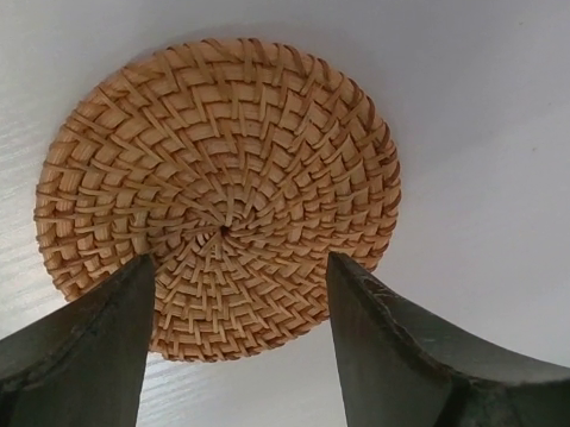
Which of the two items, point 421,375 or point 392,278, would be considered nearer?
point 421,375

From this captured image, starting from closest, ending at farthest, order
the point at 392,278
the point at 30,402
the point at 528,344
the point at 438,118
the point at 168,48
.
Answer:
1. the point at 30,402
2. the point at 168,48
3. the point at 438,118
4. the point at 392,278
5. the point at 528,344

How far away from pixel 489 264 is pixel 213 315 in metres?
0.10

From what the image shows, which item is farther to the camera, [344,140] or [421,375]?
[344,140]

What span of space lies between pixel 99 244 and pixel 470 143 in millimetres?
117

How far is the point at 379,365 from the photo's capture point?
0.09 meters

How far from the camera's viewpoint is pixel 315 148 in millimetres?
141

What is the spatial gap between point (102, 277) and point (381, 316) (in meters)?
0.09

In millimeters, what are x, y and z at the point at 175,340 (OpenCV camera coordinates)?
(-36, 41, 163)

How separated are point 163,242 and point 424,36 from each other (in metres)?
0.09

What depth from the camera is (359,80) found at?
0.469 feet

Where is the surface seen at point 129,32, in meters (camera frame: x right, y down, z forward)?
(-0.038, -0.044, 0.120)

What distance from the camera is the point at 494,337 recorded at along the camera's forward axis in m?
0.22

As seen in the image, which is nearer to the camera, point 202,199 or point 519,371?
point 519,371

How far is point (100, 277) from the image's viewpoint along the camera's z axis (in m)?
0.15

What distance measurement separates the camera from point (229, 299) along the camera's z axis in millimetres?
159

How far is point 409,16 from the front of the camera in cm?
13.8

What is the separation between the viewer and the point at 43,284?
0.15 meters

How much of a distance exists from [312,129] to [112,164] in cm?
5.4

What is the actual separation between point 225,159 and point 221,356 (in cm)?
7.1

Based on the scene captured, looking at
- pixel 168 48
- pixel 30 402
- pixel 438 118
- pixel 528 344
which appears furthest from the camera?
pixel 528 344

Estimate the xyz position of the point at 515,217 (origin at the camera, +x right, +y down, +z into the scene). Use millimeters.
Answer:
(80, 1, 185)

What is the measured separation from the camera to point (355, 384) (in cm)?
11.2
